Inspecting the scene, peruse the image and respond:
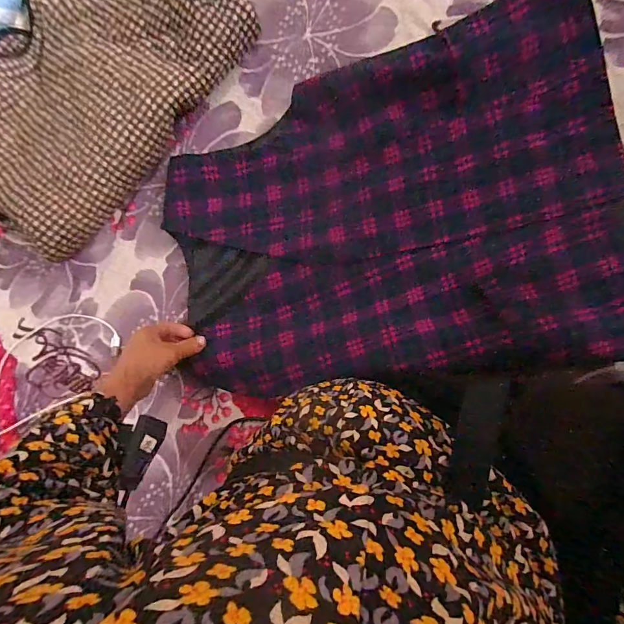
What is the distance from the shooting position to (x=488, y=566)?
218 mm

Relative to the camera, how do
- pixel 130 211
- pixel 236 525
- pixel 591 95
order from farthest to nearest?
pixel 130 211 > pixel 591 95 > pixel 236 525

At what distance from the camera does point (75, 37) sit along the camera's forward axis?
0.614 m

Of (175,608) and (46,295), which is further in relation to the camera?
(46,295)

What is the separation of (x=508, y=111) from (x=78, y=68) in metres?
0.569

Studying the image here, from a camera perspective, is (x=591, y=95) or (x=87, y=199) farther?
(x=87, y=199)

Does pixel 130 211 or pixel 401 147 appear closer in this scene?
pixel 401 147

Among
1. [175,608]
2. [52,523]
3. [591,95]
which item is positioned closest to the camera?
[175,608]

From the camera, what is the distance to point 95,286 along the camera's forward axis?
65.3cm

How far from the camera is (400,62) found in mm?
507

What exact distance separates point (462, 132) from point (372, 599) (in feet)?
1.642

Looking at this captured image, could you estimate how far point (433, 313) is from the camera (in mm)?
460

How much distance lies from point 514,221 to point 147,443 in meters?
0.473

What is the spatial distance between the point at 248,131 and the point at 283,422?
440mm

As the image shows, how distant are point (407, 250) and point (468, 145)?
0.145 metres

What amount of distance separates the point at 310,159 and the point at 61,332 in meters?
0.462

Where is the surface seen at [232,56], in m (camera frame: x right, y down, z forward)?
(-0.102, -0.342, 0.580)

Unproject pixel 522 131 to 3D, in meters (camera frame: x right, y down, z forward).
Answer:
(0.252, -0.212, 0.467)

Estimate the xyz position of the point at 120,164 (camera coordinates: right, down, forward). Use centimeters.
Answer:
(-25.5, -19.6, 58.5)

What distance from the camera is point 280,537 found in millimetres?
173

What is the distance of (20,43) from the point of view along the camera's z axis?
65.8 centimetres

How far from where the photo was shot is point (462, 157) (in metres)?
0.490

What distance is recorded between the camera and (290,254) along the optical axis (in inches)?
21.82
